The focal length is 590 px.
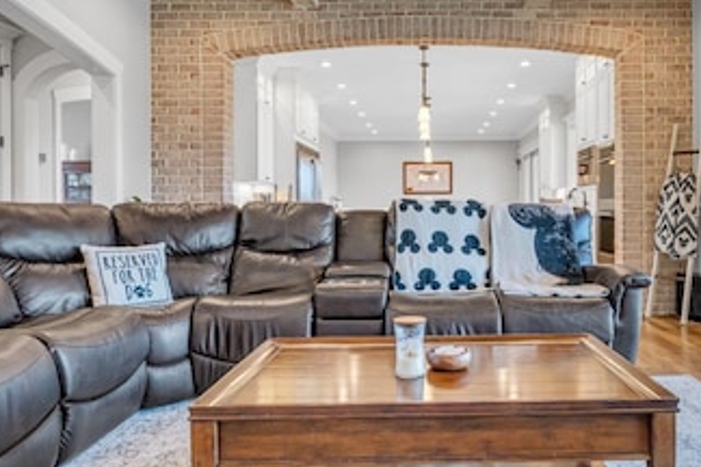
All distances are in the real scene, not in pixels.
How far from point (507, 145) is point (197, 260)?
11.3 metres

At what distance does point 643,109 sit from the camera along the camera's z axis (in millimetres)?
4621

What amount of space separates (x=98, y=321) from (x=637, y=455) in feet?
6.71

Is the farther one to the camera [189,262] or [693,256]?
[693,256]

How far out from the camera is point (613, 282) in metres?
2.79

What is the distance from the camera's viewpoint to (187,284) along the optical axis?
10.9ft

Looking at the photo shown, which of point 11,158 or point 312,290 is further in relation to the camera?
point 11,158

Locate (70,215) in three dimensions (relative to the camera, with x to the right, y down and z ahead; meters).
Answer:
(-1.42, -0.11, 3.23)

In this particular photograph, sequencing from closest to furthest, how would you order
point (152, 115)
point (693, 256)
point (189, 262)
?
1. point (189, 262)
2. point (693, 256)
3. point (152, 115)

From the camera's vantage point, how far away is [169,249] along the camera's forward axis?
3.45 metres

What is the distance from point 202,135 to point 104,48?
3.36ft

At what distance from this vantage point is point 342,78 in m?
8.14

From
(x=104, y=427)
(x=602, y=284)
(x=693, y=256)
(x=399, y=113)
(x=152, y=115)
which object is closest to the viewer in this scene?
(x=104, y=427)

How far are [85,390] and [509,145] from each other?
12.5 metres

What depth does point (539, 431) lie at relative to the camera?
4.62 feet

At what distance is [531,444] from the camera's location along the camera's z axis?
1410 millimetres

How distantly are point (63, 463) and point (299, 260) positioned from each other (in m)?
1.53

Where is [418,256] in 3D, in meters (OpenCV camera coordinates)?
(0.41, 0.12, 3.29)

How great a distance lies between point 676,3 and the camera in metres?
4.54

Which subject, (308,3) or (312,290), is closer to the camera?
(312,290)

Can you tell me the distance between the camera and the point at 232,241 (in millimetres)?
3564

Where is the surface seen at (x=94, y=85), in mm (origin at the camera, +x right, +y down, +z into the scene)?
(-1909, -1144, 4661)

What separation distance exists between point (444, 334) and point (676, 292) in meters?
2.92
